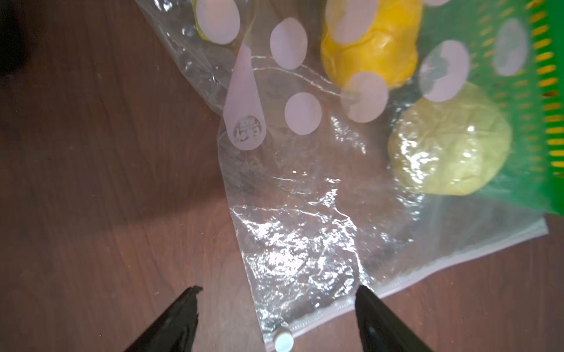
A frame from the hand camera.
[request] if the hand moves 40 mm straight ahead, does it still fall short of the zip-top bag at 298,213
Yes or no?
[reply] Yes
[request] on the wrist cam picture how far up or down is the pale pear at 449,146 from where the fingers aim
Measure in mm. Tell me briefly.
[reply] Jog 49 mm up.
[request] How far forward of the tool tip is the pale pear at 449,146, along the tool axis? Measure in mm. Tell me briefly.
[reply] That'd be 60 mm.
[request] Should the end effector go left or right so it's aligned with the zip-top bag at 298,213? Tell me briefly.
[reply] From what I can see, right.
